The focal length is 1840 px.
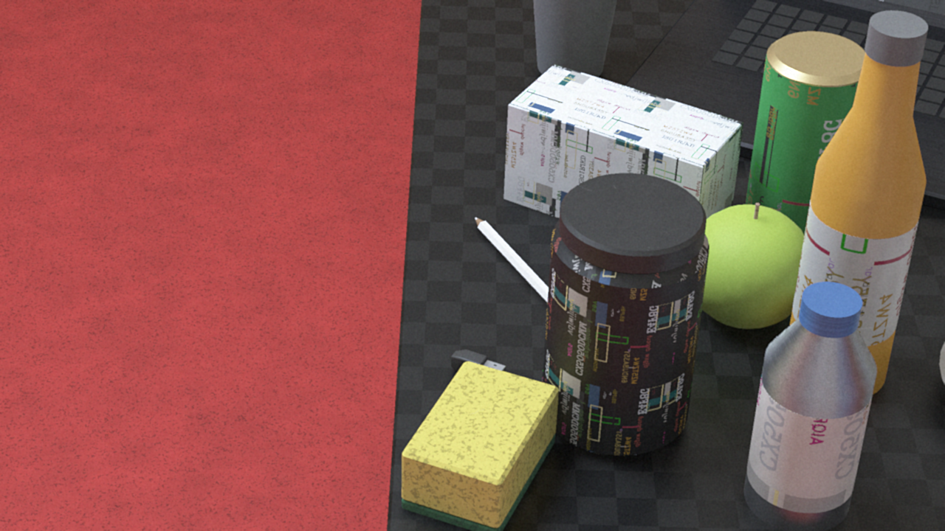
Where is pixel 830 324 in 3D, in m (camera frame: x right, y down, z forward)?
(0.178, 0.029, 0.916)

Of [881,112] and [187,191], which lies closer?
[881,112]

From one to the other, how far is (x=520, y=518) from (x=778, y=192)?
32.2cm

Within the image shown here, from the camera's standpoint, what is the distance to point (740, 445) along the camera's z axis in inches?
40.83

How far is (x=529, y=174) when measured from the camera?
47.59 inches

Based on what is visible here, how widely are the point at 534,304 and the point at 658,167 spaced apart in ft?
0.38

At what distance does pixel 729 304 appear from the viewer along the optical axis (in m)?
1.09

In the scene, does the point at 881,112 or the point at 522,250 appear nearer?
the point at 881,112

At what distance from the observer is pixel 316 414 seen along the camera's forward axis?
239.5 cm

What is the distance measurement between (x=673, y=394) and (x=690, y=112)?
0.817 ft

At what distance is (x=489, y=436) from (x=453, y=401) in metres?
0.03

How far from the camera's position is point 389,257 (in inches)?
105.70

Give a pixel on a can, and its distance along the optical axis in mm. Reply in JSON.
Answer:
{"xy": [800, 116], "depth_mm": 1148}

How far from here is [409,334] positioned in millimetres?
1110

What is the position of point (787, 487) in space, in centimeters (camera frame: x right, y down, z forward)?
(16.5, 11.7, 96.5)

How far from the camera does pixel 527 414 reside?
0.99 metres

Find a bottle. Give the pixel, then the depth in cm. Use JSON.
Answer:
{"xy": [811, 414], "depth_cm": 93.3}

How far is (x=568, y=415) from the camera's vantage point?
101.6cm
